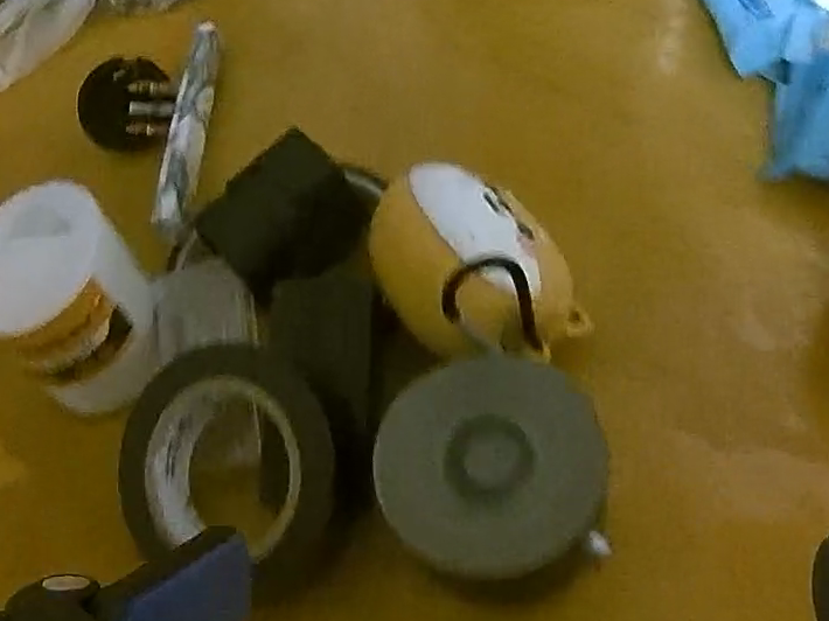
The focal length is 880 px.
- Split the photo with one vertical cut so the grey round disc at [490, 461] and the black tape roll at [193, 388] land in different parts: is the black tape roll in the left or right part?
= left
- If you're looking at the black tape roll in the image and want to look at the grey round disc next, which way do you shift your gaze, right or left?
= right
